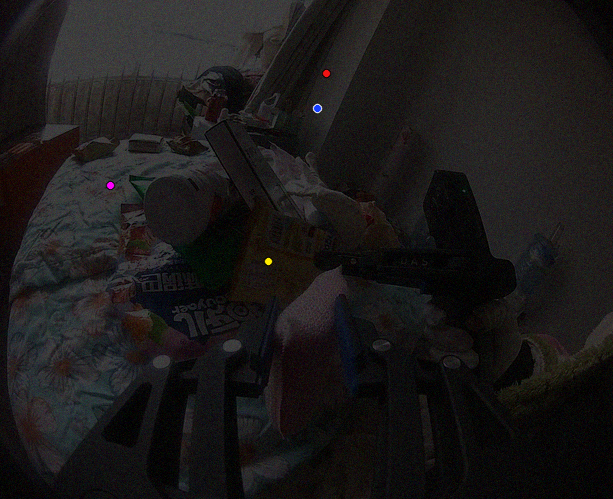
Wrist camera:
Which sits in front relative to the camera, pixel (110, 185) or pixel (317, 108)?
pixel (110, 185)

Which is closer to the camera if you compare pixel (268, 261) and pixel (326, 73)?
pixel (268, 261)

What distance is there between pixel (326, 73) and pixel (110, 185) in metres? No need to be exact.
approx. 1.55m

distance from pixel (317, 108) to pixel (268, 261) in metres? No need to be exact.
approx. 1.53m

